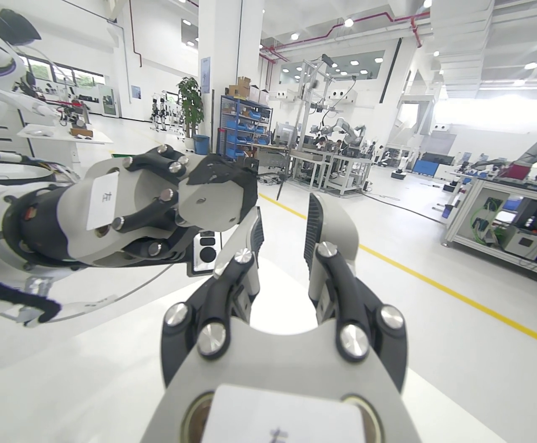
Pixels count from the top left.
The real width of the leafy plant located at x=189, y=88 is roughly 0.56m.
